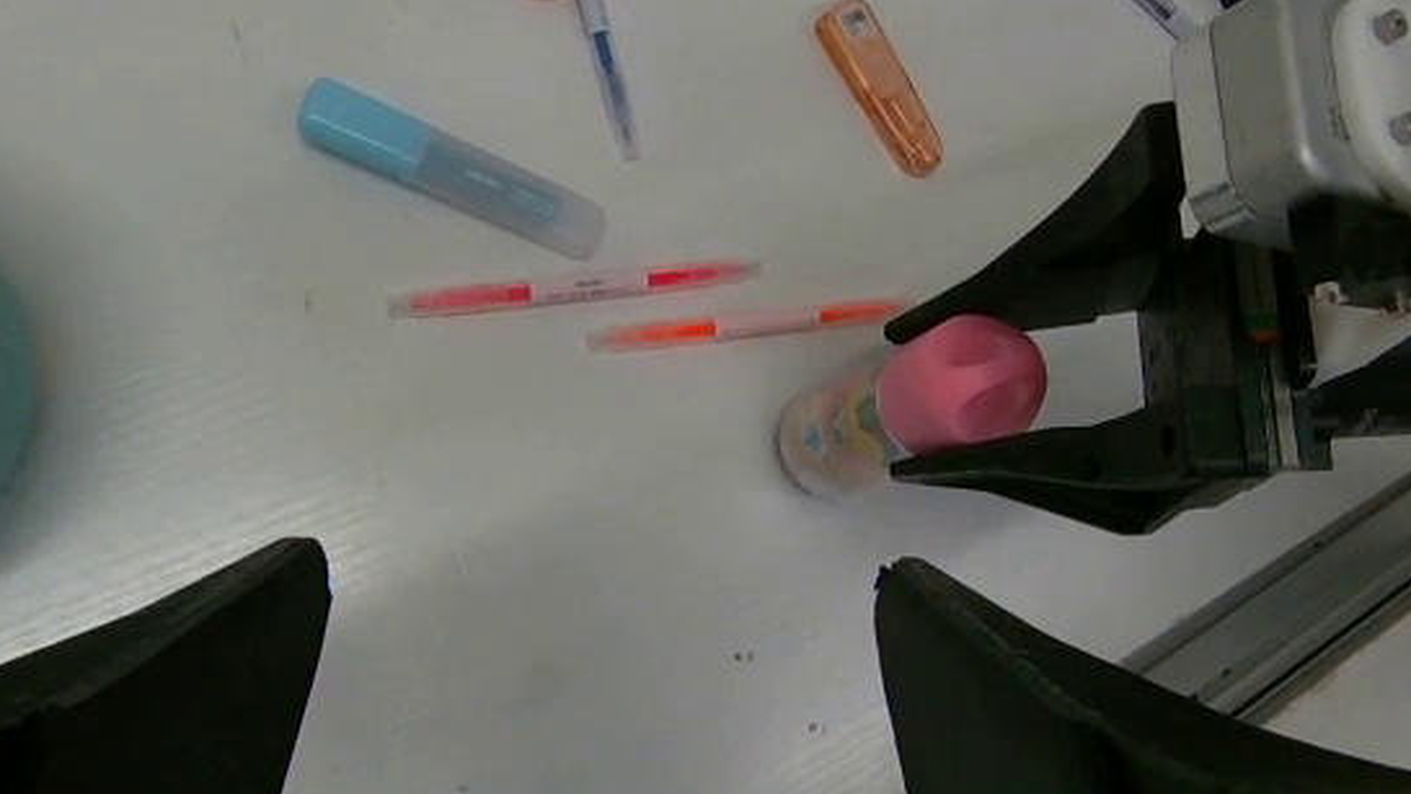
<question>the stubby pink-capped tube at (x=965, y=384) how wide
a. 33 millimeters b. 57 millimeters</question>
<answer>a. 33 millimeters</answer>
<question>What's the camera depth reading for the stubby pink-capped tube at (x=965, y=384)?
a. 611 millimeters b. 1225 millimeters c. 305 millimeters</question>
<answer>c. 305 millimeters</answer>
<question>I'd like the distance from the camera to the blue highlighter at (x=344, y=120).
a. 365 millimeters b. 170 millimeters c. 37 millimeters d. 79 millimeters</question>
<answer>a. 365 millimeters</answer>
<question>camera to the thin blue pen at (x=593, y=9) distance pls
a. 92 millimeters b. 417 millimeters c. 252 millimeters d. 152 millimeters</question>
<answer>b. 417 millimeters</answer>
